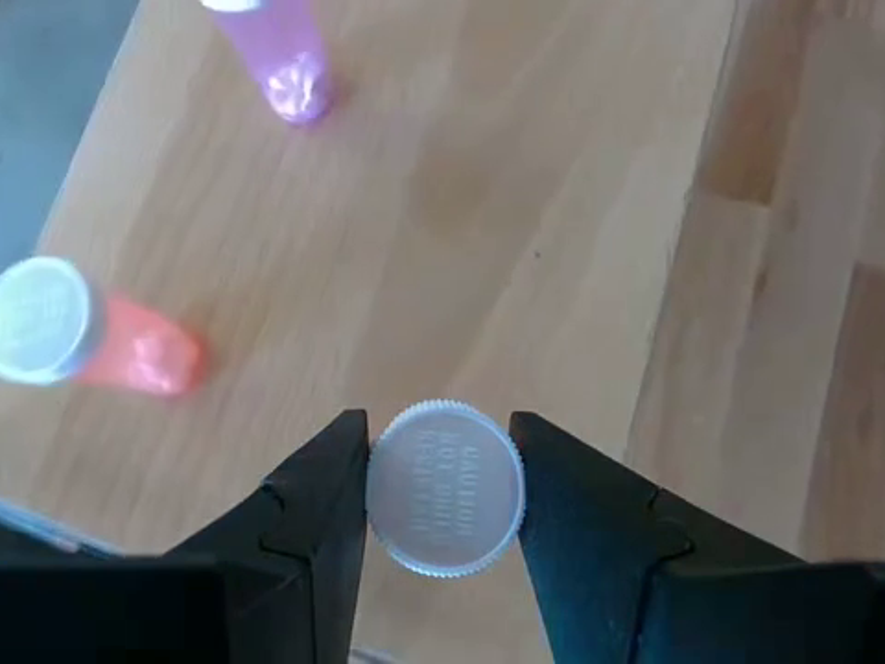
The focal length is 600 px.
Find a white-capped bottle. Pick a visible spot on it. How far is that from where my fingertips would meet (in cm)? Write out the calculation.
Where the fingertips would meet: at (450, 441), depth ≈ 11.0 cm
White-capped bottle: at (443, 487), depth ≈ 9.2 cm
Forward = object depth − fingertip depth = 9.2 − 11.0 = -1.8 cm
Right of the fingertips ≈ -0.3 cm
Down from the fingertips ≈ 0.4 cm
Total distance = √(forward² + right² + down²) = √((-1.8)² + (-0.3)² + 0.4²) = 1.9 cm
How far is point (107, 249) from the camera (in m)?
0.196
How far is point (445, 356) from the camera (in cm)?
17.6
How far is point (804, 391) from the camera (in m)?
0.296
